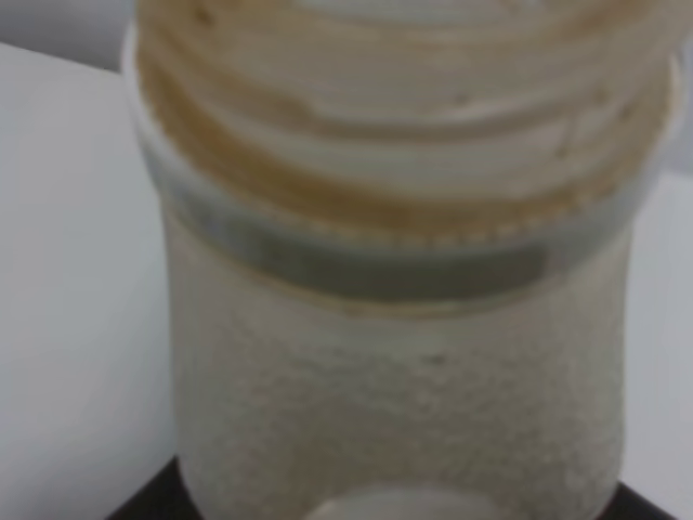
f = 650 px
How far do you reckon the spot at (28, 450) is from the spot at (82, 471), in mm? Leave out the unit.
19
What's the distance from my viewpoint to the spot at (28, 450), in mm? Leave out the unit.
192
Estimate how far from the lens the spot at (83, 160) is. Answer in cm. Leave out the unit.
28.3
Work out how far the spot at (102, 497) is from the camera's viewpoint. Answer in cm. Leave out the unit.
18.1
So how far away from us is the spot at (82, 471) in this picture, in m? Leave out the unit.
0.187
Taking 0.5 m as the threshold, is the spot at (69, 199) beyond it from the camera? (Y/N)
N.
